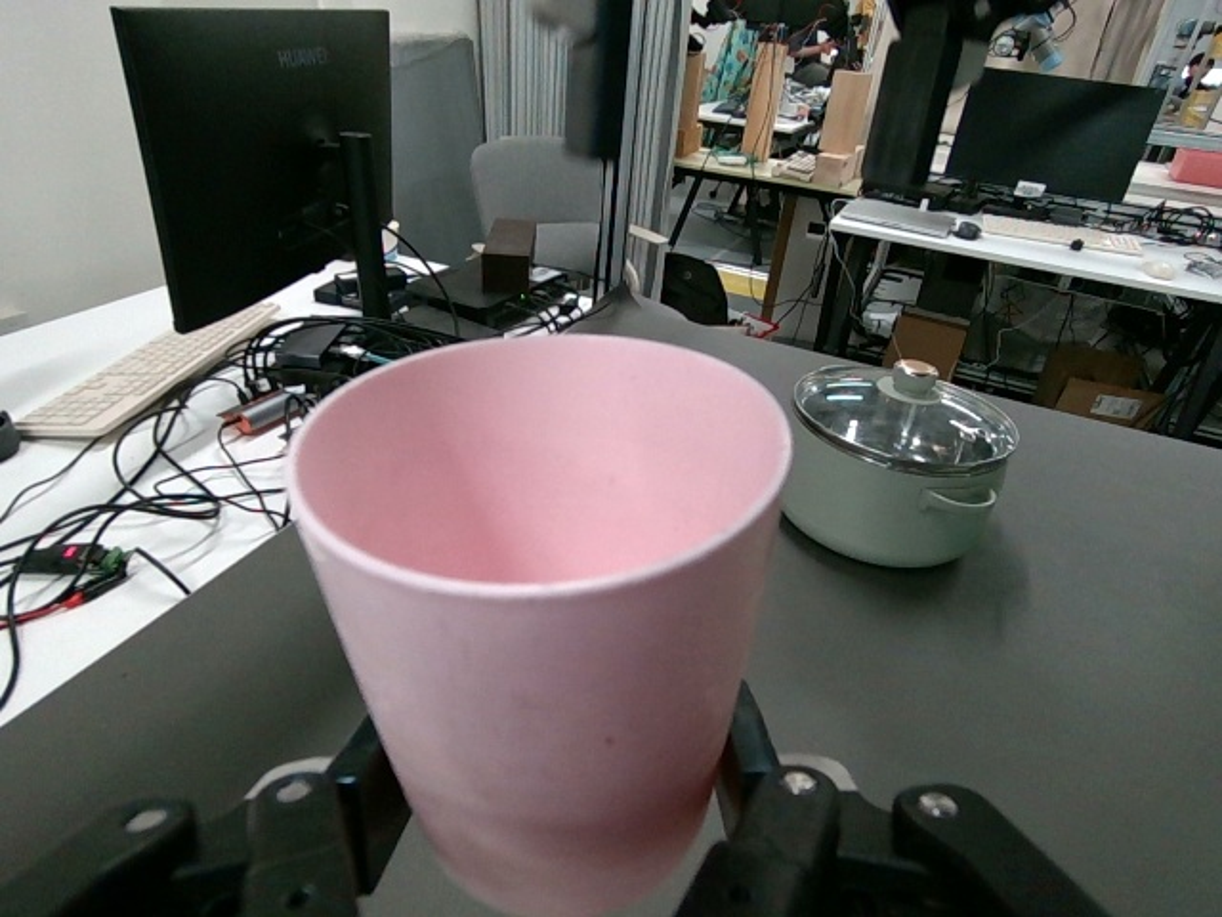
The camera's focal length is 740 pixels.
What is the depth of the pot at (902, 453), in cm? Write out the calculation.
Real size: about 21.5 cm
Edge pixels: (889, 564), (912, 361)
Size in pixels = sqrt((912 - 889)^2 + (564 - 361)^2) = 204 px
Distance = focal length * real size / size in pixels = 740 * 21.5 / 204 = 78.0 cm
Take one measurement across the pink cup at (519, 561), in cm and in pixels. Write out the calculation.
Real size: about 9.6 cm
Edge pixels: (456, 877), (564, 336)
Size in pixels = sqrt((564 - 456)^2 + (877 - 336)^2) = 552 px
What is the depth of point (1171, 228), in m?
2.31
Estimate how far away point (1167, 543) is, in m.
0.89
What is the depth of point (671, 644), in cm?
8.8
